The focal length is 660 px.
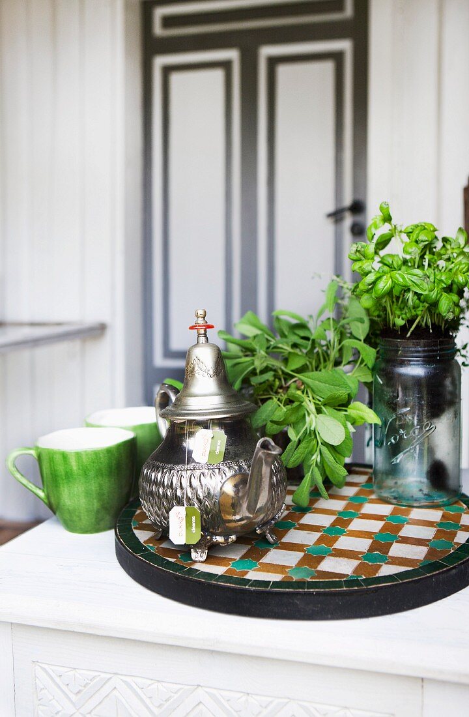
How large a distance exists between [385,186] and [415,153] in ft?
0.47

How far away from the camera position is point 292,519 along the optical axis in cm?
90

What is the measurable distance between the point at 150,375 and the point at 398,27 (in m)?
1.57

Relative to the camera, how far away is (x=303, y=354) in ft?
3.59

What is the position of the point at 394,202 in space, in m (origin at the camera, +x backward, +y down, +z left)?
(-2.23, -0.53, -0.54)

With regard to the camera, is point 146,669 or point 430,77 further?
point 430,77

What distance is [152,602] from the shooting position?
2.33ft

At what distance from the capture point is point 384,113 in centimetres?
227

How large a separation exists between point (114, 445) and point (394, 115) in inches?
70.4

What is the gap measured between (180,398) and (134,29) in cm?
223

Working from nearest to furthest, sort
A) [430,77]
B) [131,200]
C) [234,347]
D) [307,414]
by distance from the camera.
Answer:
[307,414] → [234,347] → [430,77] → [131,200]

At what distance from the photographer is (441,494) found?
0.96m

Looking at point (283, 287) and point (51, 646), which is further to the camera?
point (283, 287)

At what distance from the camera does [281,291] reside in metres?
2.58

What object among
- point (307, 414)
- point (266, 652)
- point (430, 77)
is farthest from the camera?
point (430, 77)

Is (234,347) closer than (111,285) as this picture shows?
Yes

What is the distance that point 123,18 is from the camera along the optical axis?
7.93 ft

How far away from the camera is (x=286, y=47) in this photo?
98.3 inches

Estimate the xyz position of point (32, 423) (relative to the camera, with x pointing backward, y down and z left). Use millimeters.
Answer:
(-2572, 251, 784)

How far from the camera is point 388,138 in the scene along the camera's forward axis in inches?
88.7

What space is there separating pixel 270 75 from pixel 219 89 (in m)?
0.20

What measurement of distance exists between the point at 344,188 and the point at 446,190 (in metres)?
0.53

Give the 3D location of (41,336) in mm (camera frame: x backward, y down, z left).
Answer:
(-1968, -67, 573)
